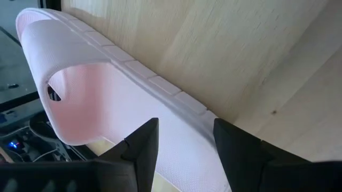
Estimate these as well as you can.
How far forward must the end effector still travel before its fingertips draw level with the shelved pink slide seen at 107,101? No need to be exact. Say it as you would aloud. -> five inches
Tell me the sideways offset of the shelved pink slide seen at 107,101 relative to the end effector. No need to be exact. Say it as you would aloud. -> four inches left
